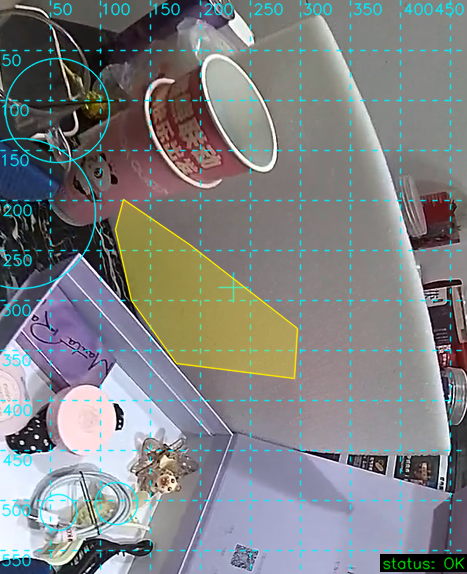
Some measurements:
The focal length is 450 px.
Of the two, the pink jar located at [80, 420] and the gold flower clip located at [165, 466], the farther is the gold flower clip.
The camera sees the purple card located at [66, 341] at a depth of 31.6 cm.
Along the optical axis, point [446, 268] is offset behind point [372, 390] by 17.0 cm.
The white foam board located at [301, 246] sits 32.6 cm from the camera.
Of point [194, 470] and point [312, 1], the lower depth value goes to point [194, 470].
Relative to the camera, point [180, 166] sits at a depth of 28.6 cm.
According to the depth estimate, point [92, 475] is 30.7 cm from the camera.
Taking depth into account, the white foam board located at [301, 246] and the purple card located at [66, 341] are 18.6 cm apart.
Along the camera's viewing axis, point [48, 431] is 28.0 cm out.
